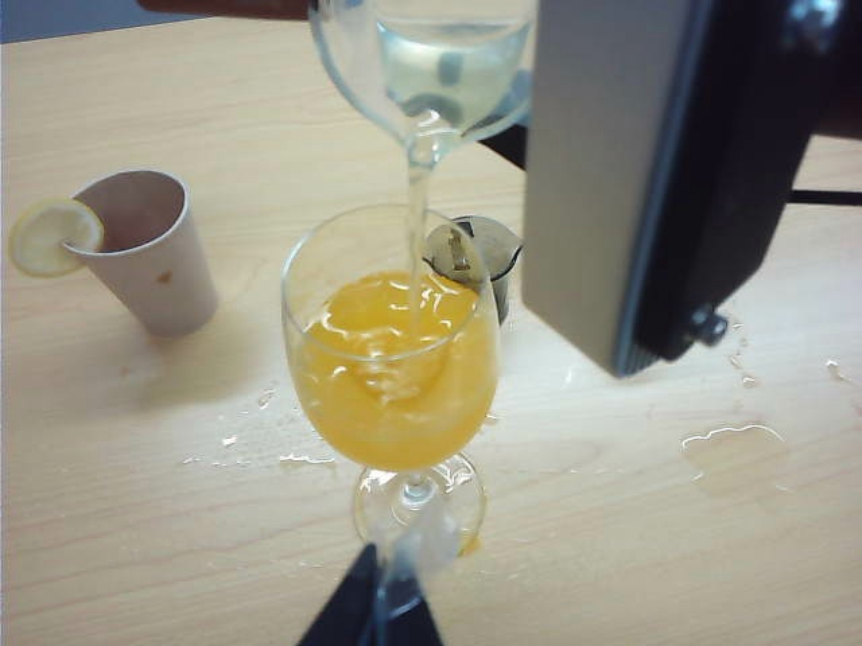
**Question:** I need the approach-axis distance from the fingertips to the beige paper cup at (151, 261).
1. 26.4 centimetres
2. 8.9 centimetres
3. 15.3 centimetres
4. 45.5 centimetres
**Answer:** 1. 26.4 centimetres

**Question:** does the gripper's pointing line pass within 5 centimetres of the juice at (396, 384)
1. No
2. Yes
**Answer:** 2. Yes

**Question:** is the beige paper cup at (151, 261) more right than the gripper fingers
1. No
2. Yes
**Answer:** 1. No

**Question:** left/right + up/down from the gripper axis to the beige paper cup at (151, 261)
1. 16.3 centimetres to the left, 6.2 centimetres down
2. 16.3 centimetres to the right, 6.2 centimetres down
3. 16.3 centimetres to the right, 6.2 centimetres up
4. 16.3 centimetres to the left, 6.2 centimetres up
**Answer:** 1. 16.3 centimetres to the left, 6.2 centimetres down

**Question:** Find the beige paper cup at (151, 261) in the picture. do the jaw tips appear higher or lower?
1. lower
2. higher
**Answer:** 1. lower

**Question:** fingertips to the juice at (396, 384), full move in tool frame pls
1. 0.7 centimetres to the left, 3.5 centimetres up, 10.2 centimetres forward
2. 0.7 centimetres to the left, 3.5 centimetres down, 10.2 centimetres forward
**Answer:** 2. 0.7 centimetres to the left, 3.5 centimetres down, 10.2 centimetres forward

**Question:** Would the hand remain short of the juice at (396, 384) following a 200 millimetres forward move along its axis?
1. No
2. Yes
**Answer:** 1. No

